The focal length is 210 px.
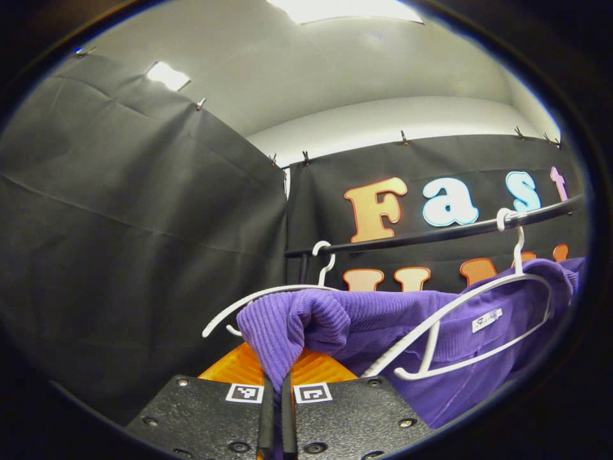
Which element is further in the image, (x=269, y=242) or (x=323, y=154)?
(x=323, y=154)

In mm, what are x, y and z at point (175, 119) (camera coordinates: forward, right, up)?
(517, -447, 456)

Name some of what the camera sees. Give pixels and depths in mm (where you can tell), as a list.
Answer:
- black rail (434, 235): 237 mm
- white hanger (472, 319)
- purple ribbed garment (383, 319)

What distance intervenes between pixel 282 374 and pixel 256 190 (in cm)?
85.7

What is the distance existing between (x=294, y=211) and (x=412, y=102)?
74.45 inches

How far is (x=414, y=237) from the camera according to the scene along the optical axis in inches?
10.15

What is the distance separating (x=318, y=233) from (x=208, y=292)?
55.6cm

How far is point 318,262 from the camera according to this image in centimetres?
89.3

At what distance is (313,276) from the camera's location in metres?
0.879

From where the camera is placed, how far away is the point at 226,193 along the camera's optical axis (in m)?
0.688

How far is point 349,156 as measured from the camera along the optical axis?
985 millimetres

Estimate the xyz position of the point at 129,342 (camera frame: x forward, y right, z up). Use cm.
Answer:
(26.2, -39.4, -30.0)

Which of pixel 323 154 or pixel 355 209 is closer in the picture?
pixel 355 209

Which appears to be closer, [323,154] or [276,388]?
[276,388]

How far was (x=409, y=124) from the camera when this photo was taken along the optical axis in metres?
1.518

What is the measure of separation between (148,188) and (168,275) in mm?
270

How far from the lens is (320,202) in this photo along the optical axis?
0.972m

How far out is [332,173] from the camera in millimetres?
997
